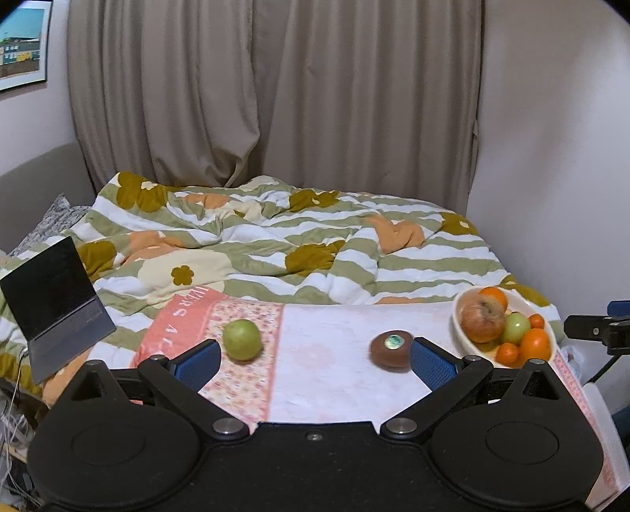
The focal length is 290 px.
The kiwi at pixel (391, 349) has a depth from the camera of 34.8 cm.
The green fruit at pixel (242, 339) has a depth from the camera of 35.1 cm.
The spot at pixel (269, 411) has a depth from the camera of 30.8 cm.
